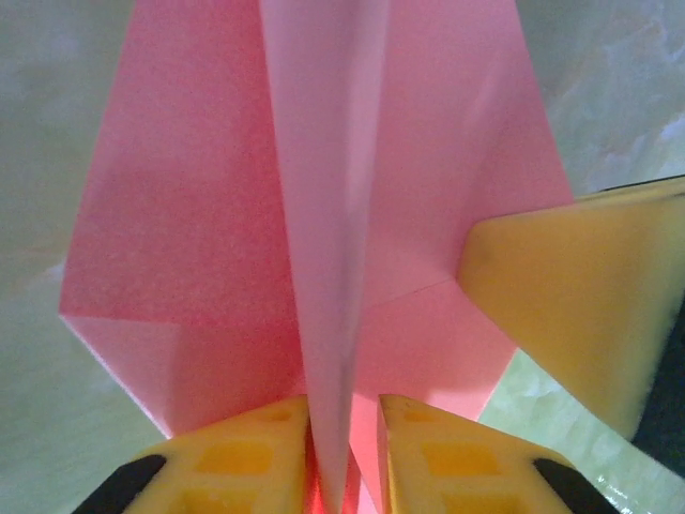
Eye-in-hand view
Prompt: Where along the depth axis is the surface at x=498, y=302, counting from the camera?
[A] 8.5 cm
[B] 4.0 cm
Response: A

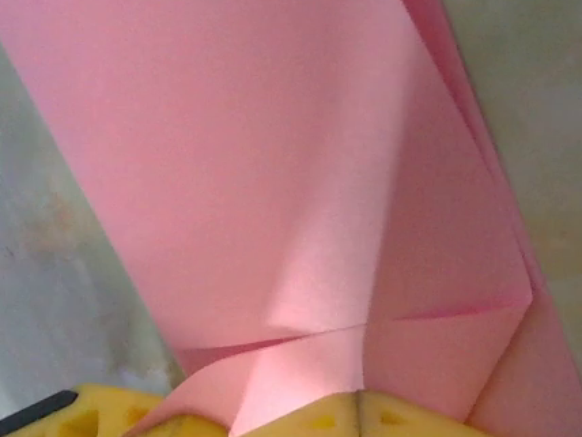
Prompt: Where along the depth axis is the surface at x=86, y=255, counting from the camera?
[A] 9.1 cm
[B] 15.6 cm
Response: B

